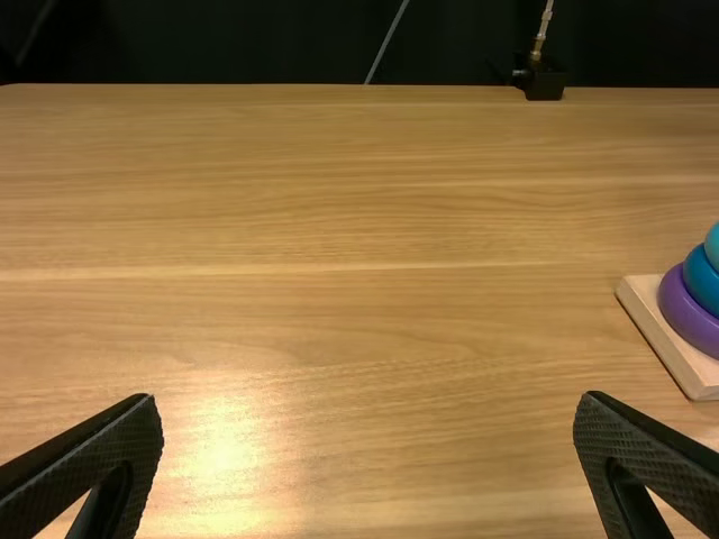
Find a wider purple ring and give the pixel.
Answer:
[689, 314]

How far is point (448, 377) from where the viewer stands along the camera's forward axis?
24.7 cm

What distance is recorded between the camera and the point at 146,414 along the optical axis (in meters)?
0.076

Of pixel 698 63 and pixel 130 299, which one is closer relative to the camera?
pixel 130 299

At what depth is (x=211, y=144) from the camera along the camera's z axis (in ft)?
1.447

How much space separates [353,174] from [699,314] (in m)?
0.279

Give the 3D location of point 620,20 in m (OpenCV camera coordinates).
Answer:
(0.340, -0.326, 0.574)

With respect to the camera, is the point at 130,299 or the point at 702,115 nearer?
the point at 130,299

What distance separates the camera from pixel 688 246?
1.124 ft

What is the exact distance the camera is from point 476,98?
550 millimetres

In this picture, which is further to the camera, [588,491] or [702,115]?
[702,115]

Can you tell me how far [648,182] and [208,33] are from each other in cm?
54.1

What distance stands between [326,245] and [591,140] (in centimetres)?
33.4

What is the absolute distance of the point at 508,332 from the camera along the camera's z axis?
0.272 meters

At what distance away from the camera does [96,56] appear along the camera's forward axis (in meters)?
0.575

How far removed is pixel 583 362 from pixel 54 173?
453 mm

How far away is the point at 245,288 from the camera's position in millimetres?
295

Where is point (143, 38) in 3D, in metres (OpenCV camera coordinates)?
(-0.285, -0.297, 0.563)
